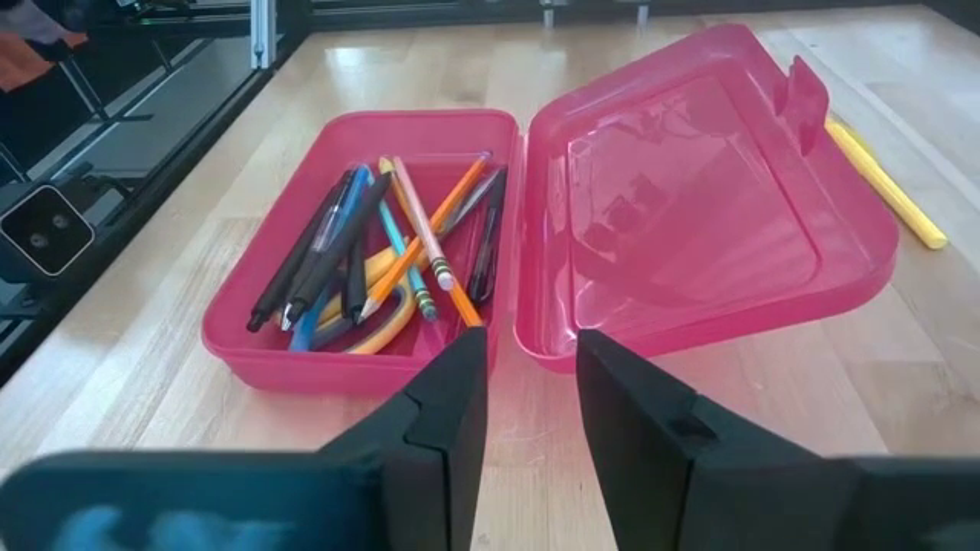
Operator: How far is the thin pencil at x=383, y=290 in front of your fingers, counting only the gripper's forward direction? Give it in centimeters. Return JSON.
Robot: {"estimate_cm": 13.3}
Operator: How far is the lid in front of your fingers, counting only the gripper's forward direction? Give it in centimeters. Return JSON.
Robot: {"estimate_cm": 11.8}
Operator: What's the horizontal offset of the thin pencil at x=383, y=290 from the tool tip in this view? Give it in centimeters. Return JSON. Positive means right.
Robot: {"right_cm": -6.3}
Operator: For the lid, what's the left/right correction for the gripper? Give it in centimeters. Return JSON. Positive means right.
Robot: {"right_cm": 8.7}
